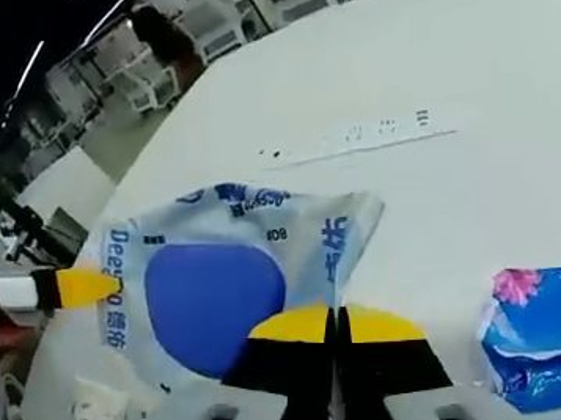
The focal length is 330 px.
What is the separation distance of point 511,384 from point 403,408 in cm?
14.2

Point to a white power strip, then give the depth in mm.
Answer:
[344, 132], 389 mm

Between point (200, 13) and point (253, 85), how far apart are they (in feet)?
7.686

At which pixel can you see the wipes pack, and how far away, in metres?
(219, 285), 0.156 metres

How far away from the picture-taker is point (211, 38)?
260.7 cm

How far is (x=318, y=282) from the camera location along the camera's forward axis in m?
0.134

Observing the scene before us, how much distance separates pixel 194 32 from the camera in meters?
2.582

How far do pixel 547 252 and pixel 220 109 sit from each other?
2.121 feet

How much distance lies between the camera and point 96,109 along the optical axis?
491.4 centimetres

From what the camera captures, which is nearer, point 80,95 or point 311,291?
point 311,291

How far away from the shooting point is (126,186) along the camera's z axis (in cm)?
71.6

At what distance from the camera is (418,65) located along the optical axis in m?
0.392

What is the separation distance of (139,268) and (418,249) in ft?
0.678

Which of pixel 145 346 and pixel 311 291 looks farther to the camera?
pixel 145 346

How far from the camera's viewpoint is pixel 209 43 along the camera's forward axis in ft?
8.669

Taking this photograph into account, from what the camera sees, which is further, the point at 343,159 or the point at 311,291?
the point at 343,159

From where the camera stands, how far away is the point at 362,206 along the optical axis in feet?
0.413

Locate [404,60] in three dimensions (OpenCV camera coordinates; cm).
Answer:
(17.6, -21.3, 41.7)

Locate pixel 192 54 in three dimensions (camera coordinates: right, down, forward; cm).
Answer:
(-93.9, -152.4, 300.7)
